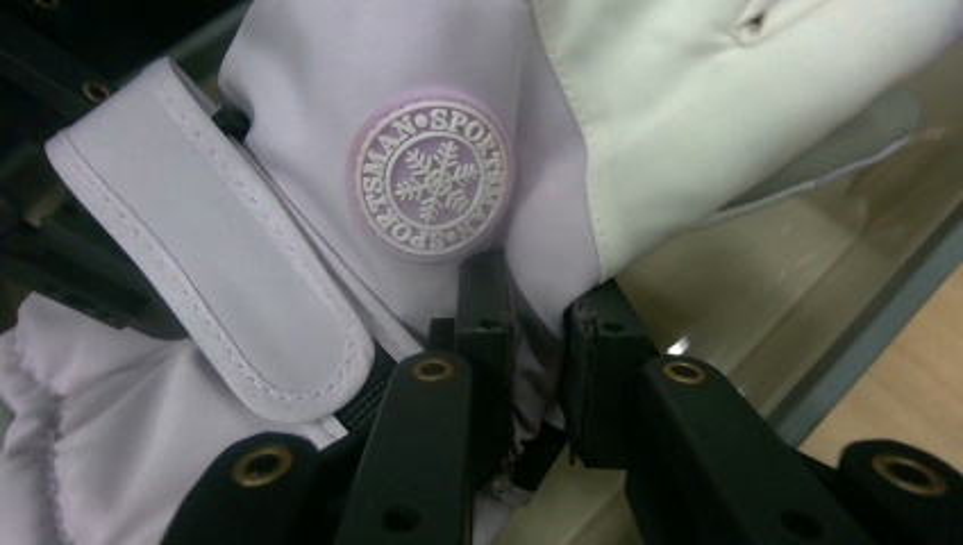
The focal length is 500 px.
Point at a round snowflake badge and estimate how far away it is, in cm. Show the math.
Pixel: (428, 175)
Endpoints: (432, 98), (432, 255)
Span in the image = 255 - 98 = 157 px
Actual span ~ 2.5 cm
Depth = focal length * actual span / span in the image = 500 * 2.5 / 157 = 8.0 cm
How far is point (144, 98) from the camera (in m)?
0.09
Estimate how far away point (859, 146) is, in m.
0.10
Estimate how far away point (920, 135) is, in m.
0.17
